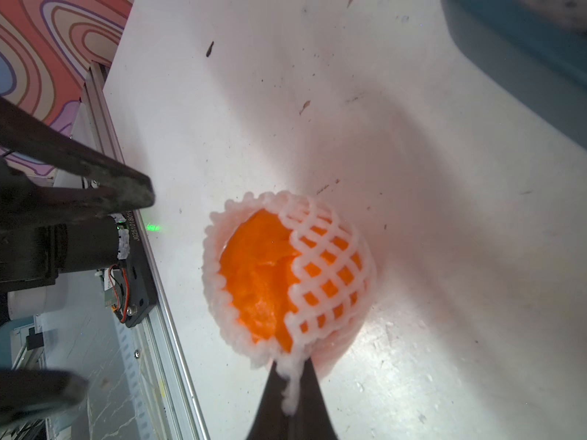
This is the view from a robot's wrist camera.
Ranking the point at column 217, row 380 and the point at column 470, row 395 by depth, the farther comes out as the point at column 217, row 380.
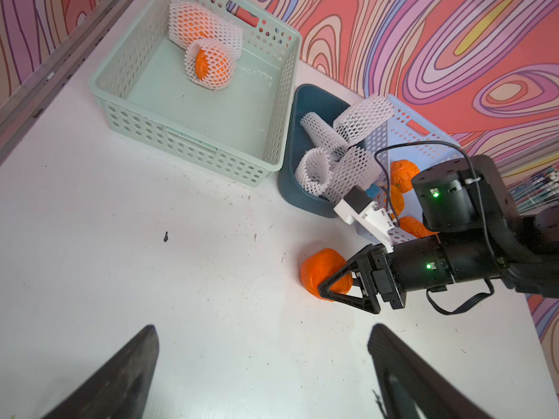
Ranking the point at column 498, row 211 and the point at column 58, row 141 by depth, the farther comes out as the point at column 58, row 141.
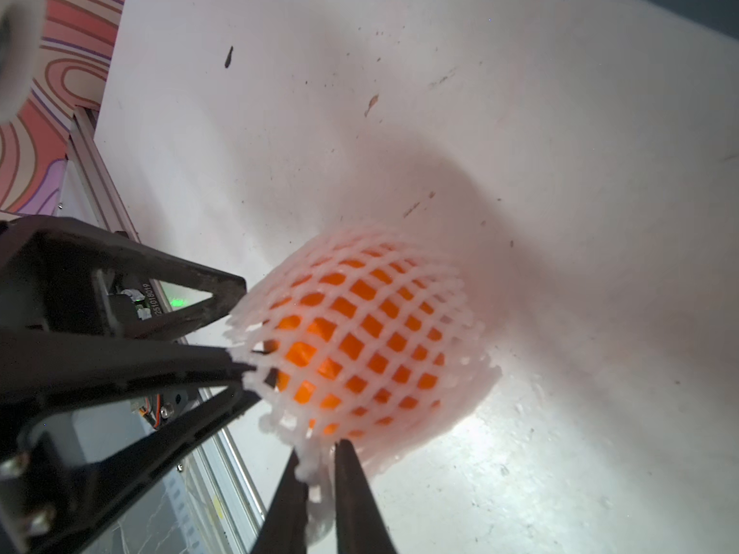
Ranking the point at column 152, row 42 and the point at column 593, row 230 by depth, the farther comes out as the point at column 152, row 42.
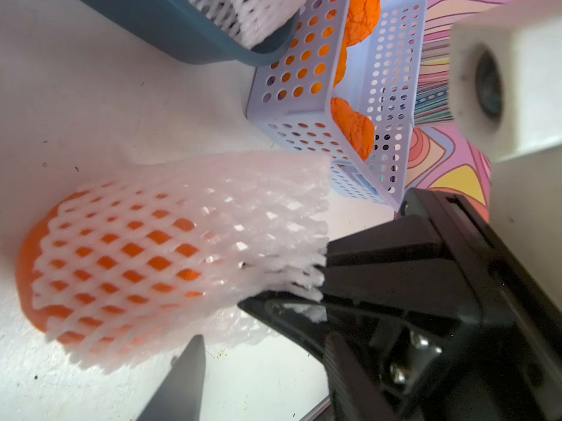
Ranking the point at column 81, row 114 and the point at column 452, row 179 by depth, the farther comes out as the point at column 452, row 179.
